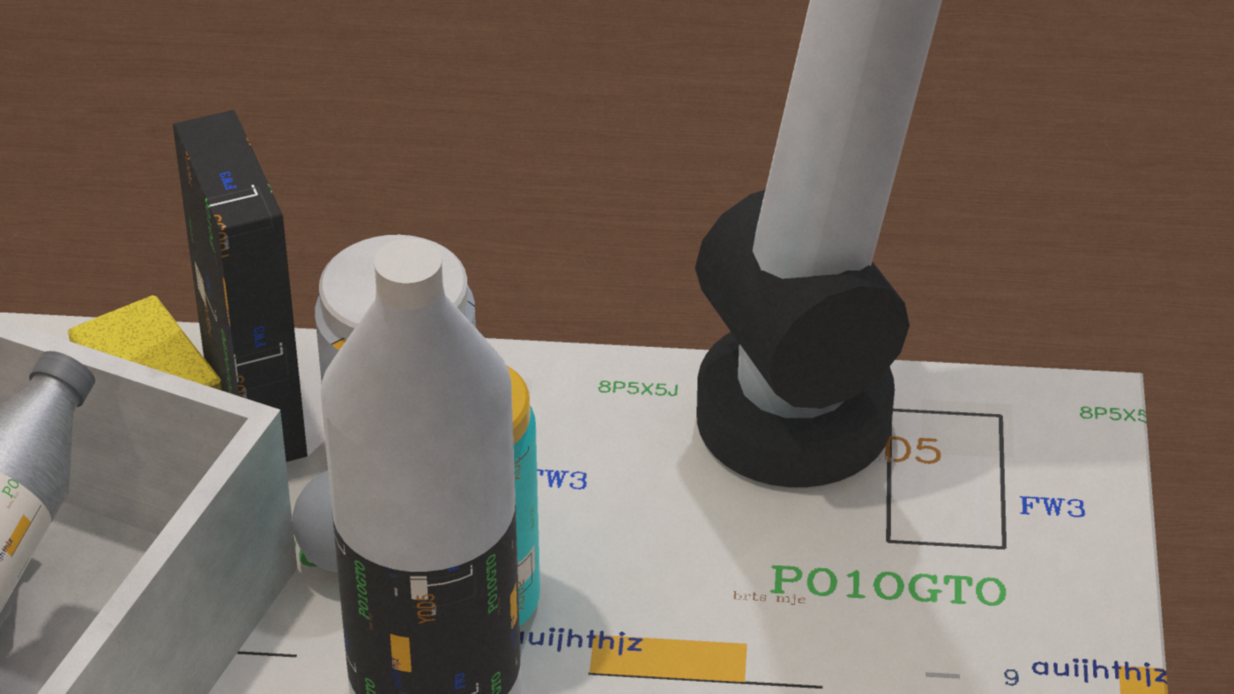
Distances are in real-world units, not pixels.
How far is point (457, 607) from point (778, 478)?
0.931 feet

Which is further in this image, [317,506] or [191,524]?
[317,506]

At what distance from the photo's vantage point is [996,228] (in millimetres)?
2711

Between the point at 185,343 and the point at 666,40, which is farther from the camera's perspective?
the point at 666,40

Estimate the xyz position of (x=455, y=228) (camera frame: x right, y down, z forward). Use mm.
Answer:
(-151, -110, 2710)

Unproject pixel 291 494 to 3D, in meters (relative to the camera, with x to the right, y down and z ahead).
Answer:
(-0.181, 0.082, 1.616)

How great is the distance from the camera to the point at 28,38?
2.92 meters

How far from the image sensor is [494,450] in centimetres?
133.8

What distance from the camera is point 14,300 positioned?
103.82 inches

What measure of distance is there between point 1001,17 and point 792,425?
1426mm

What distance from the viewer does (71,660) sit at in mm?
1371

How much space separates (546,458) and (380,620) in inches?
10.26

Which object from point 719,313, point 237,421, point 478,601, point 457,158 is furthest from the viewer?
point 457,158

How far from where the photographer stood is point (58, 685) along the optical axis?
1359mm

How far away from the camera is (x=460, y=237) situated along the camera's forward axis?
2.70 m

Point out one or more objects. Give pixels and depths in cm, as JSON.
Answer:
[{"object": "bottle", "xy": [423, 490], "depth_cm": 132.8}]

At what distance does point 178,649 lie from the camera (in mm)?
1461

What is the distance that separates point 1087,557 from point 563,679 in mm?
296
